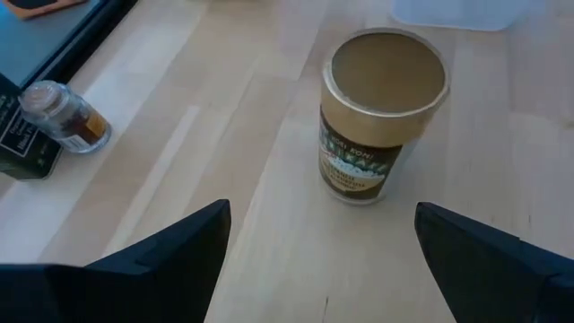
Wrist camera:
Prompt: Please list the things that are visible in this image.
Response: The image shows a gold-lidded jar, a small glass jar with a grey lid, a dark green box-like item, part of a dark flat object, part of a translucent item, a wooden surface and two black gripper fingers.

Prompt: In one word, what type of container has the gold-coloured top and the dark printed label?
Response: Jar

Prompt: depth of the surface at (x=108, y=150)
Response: I'd estimate 0.262 metres.

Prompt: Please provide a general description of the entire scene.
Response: The scene shows a light wooden surface viewed from above, with a gold-lidded jar standing on it and two black gripper fingers in the foreground. At the left are a small glass jar with a grey lid, a dark green item with pale lettering and part of a dark, flat object with a black edge. Part of a pale, translucent item is visible at the top right.

